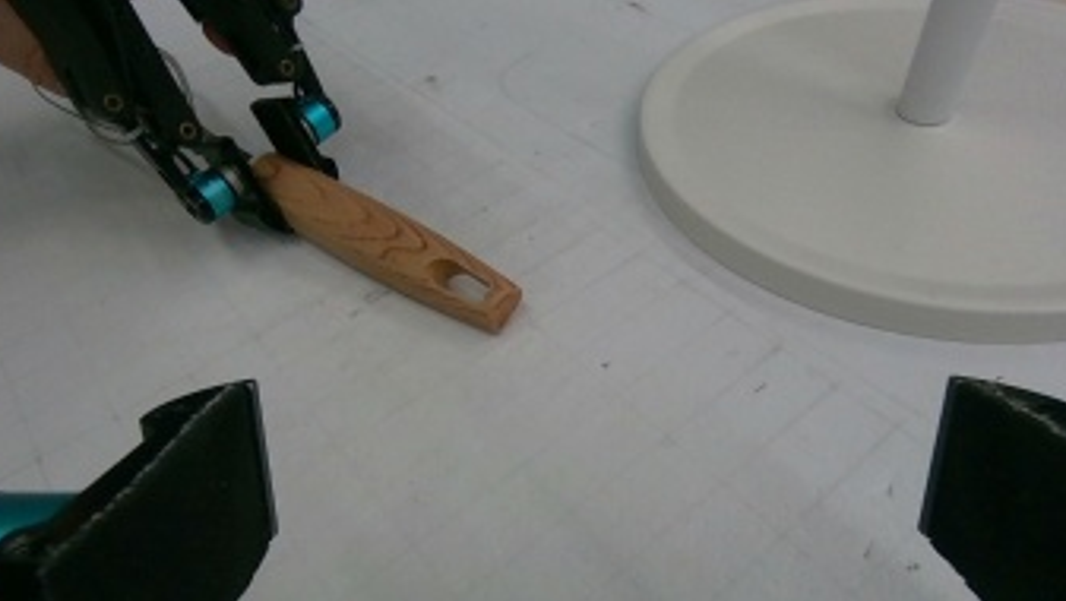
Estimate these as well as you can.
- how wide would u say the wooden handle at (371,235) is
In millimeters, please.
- About 23 millimeters across.
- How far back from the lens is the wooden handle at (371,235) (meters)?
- Around 0.227 meters.
